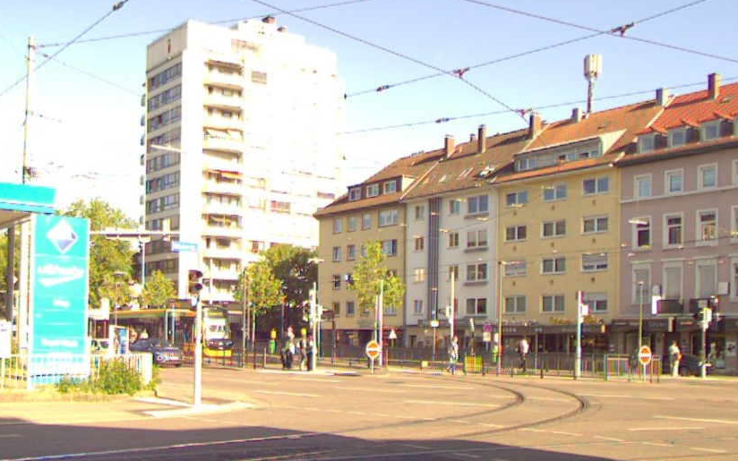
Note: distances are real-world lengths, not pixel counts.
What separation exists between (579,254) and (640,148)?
333 inches

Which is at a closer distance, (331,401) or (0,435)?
(0,435)

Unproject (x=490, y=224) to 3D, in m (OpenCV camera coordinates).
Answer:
(9.58, -0.27, 77.12)

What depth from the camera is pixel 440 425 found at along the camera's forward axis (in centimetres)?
1380

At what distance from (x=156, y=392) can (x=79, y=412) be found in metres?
4.38

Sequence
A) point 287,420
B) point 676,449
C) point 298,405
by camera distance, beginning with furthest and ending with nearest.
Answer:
point 298,405 > point 287,420 > point 676,449

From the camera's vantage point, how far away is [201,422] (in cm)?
1360

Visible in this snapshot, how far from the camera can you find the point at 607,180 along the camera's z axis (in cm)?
6986

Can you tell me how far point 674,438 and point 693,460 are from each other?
2258mm

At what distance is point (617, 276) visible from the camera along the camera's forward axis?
68.4 meters

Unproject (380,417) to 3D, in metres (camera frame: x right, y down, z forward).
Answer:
(0.17, 3.00, 14.88)

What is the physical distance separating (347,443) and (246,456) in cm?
168

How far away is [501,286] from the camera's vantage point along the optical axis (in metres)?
75.8

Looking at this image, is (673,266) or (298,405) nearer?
(298,405)

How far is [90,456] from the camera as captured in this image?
9.01 metres

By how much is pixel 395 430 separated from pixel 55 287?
31.4 feet

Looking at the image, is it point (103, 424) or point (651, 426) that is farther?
point (651, 426)

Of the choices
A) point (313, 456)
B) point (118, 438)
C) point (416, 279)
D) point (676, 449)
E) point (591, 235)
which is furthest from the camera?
point (416, 279)

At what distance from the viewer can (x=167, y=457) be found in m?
9.17

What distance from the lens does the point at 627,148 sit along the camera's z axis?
226 ft

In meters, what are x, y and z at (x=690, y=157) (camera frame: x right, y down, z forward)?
(20.73, -4.37, 65.64)

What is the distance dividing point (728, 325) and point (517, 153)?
21.4 metres

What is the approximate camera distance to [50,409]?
15.1 m
